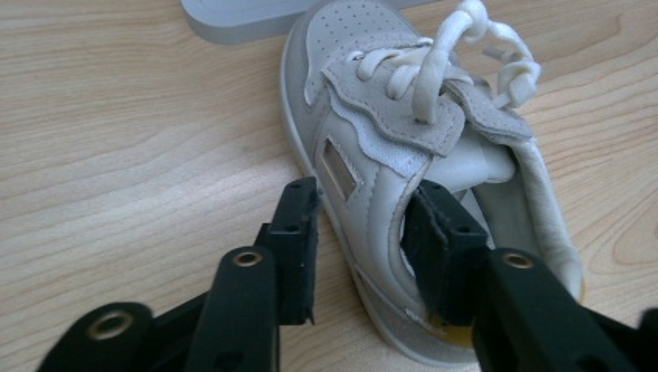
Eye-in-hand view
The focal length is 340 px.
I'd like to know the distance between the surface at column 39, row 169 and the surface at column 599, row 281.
Close to 259 mm.
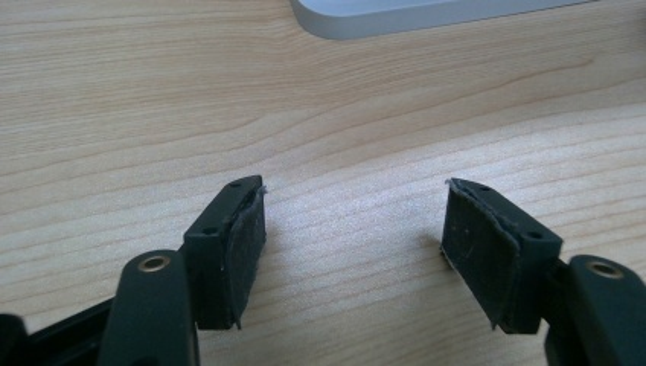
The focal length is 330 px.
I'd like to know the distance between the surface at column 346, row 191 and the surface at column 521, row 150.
Close to 72 mm.
